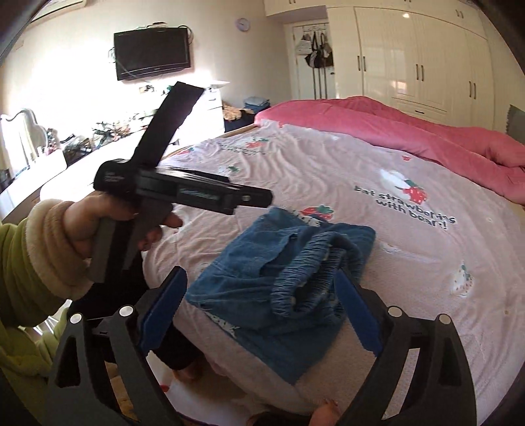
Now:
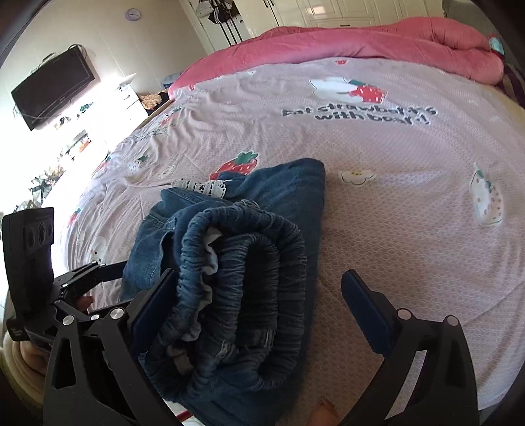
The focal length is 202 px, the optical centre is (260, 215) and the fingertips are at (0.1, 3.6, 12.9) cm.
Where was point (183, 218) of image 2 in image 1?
[305, 230]
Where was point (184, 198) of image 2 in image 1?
[294, 219]
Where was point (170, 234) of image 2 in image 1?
[293, 235]
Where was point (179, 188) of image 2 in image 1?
[287, 211]
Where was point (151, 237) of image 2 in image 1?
[273, 233]
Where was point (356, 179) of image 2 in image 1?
[389, 248]
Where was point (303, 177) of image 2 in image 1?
[366, 236]
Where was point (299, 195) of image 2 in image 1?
[362, 244]
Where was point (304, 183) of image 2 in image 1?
[365, 239]
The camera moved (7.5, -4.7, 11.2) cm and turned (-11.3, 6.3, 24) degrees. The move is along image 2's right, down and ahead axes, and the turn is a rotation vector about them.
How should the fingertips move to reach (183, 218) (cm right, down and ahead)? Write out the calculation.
In image 1: (305, 230)
Lens distortion: too large to triangulate
Depth ≈ 12.3 cm
Right of the camera ≈ -5.0 cm
Down from the camera ≈ 0.2 cm
Offset = (right, down, depth) - fingertips = (-5.0, 0.2, 12.3) - (0.1, 3.6, 12.9) = (-5.1, -3.4, -0.6) cm
Would closing now pinch that exact spot? no
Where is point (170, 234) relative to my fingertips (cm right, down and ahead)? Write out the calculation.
In image 1: (293, 235)
Lens distortion: too large to triangulate
Depth ≈ 12.8 cm
Right of the camera ≈ -6.2 cm
Down from the camera ≈ 1.3 cm
Offset = (right, down, depth) - fingertips = (-6.2, 1.3, 12.8) - (0.1, 3.6, 12.9) = (-6.3, -2.3, -0.1) cm
Would closing now pinch that exact spot? no
